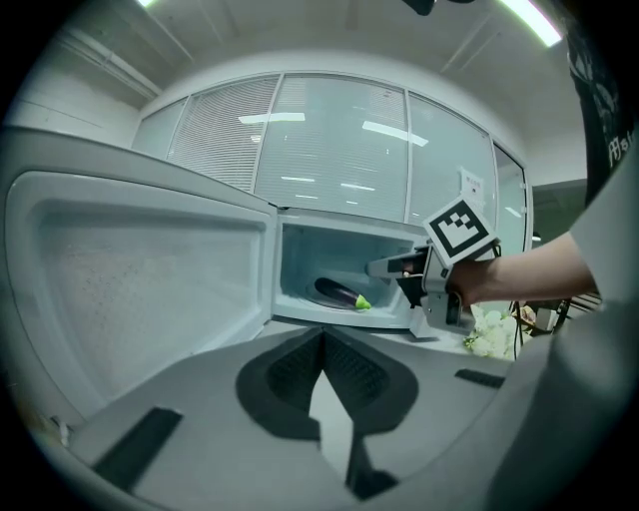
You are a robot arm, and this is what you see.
So how far away from us is the dark eggplant in this picture? Use a full sentence. It may not be in the frame, in which case answer "unknown".
=> The dark eggplant lies at roughly 0.354 m from the camera.
What's the camera's distance to the spot at (434, 226)? Use a full sentence.
=> The spot at (434, 226) sits 0.154 m from the camera.
Depth check: which is nearer the camera, the spot at (238, 332) or the spot at (326, 297)? Use a full sentence.
=> Depth-wise, of the spot at (238, 332) and the spot at (326, 297), the nearer is the spot at (238, 332).
